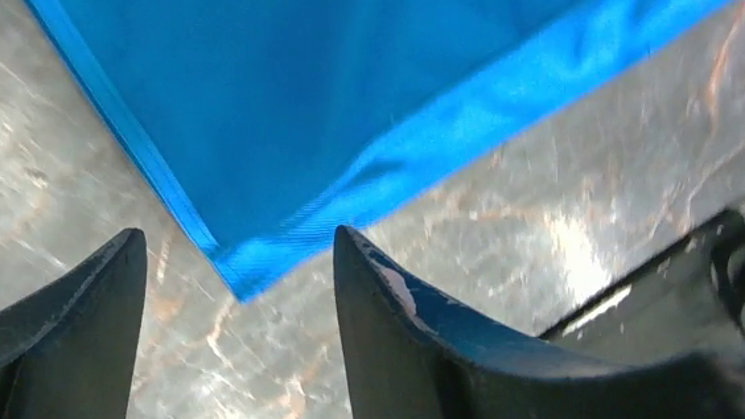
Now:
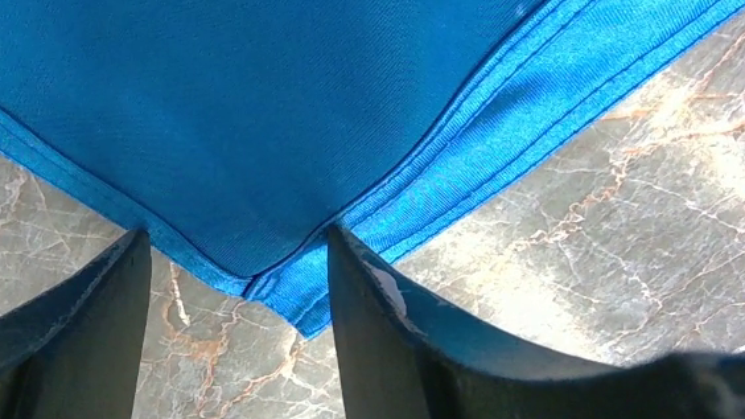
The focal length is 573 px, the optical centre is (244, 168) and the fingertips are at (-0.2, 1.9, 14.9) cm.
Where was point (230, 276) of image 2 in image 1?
[214, 240]
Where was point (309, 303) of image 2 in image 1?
[249, 279]
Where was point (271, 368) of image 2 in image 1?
[202, 334]
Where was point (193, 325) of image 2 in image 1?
[164, 285]
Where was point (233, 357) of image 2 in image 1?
[181, 319]
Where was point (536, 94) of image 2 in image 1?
[394, 171]
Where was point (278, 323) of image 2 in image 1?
[222, 294]
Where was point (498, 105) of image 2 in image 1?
[373, 172]
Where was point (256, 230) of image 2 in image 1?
[234, 214]
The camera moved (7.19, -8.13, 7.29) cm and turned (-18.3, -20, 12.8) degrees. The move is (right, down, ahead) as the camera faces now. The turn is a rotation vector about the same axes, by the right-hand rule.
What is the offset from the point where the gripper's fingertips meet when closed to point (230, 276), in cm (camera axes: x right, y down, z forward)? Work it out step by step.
In image 1: (214, 240)
Lens distortion: small
Without the rotation = (214, 240) rotated by (18.3, 20, -12.8) degrees = (417, 35)
Shift in y = 35 - 276 = -241 px
Pixels from centre = 35 - 168 = -133 px
Depth = (focal length · move down - pixels from centre · move ahead) / shift = (573 · (-8.13) - (-133) · 7.29) / (-241) = (-4658.49 - (-969.57)) / (-241) = -3688.92 / (-241) = 15.3 cm
Right of the camera = (x - centre x) · depth / focal length = (230 - 244) · 15.3 / 573 = -0.4 cm
Down from the camera = (y - centre y) · depth / focal length = (276 - 168) · 15.3 / 573 = 2.9 cm
Offset = (right, down, depth) - fingertips = (-0.4, 2.9, 15.3) - (-0.2, 1.9, 14.9) = (-0.2, 1.0, 0.4) cm
If I closed now, would that point be between the fingertips? yes
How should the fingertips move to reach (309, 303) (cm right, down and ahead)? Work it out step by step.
In image 1: (249, 279)
Lens distortion: small
Without the rotation = (249, 279) rotated by (18.3, 20, -12.8) degrees = (463, 67)
Shift in y = 67 - 303 = -236 px
Pixels from centre = 67 - 168 = -101 px
Depth = (focal length · move down - pixels from centre · move ahead) / shift = (573 · (-8.13) - (-101) · 7.29) / (-236) = (-4658.49 - (-736.29)) / (-236) = -3922.2 / (-236) = 16.6 cm
Right of the camera = (x - centre x) · depth / focal length = (309 - 244) · 16.6 / 573 = 1.9 cm
Down from the camera = (y - centre y) · depth / focal length = (303 - 168) · 16.6 / 573 = 3.9 cm
Offset = (right, down, depth) - fingertips = (1.9, 3.9, 16.6) - (-0.2, 1.9, 14.9) = (2.1, 2.0, 1.7) cm
If I closed now, would that point be between the fingertips? no
